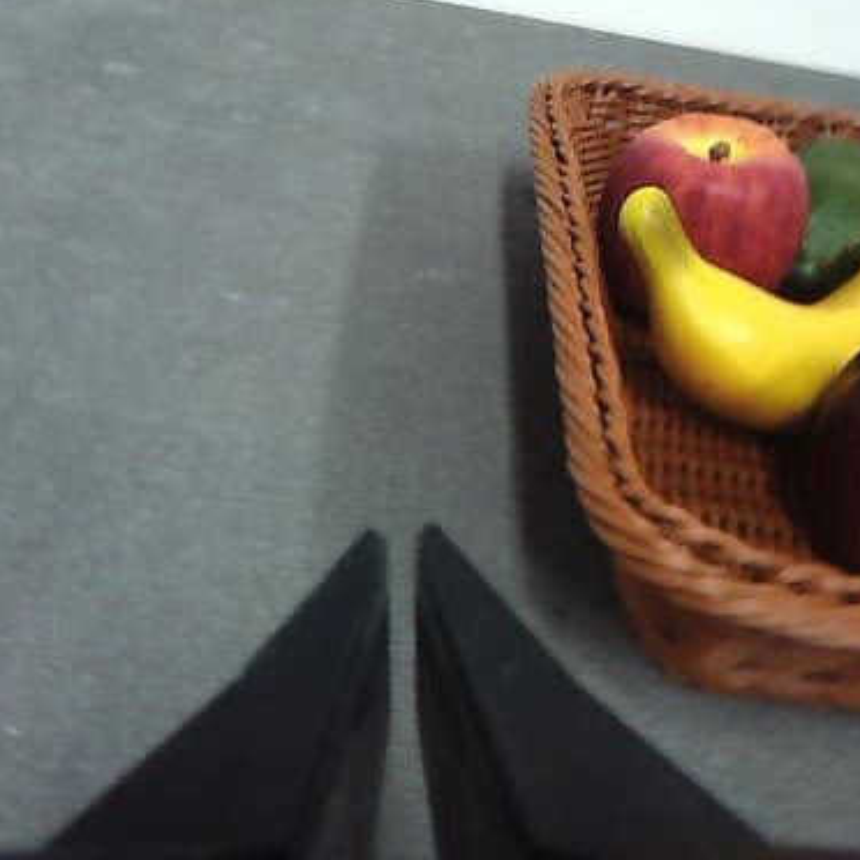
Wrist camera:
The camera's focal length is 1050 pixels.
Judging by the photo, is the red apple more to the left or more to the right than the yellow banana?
left
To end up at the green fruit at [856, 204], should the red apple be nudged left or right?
right
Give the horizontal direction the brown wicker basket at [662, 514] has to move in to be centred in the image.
left
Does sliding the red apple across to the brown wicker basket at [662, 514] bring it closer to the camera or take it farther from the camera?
closer
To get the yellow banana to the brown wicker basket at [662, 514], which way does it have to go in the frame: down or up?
down
